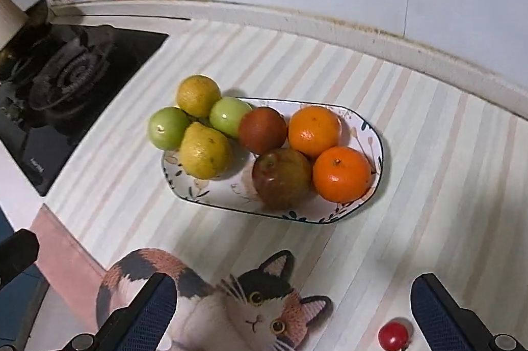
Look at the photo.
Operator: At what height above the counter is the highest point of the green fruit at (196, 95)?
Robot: 0.079 metres
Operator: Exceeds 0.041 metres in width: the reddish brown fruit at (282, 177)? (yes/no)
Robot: yes
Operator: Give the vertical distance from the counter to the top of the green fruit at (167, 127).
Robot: 0.079 metres
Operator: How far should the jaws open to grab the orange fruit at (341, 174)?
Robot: 0.061 metres
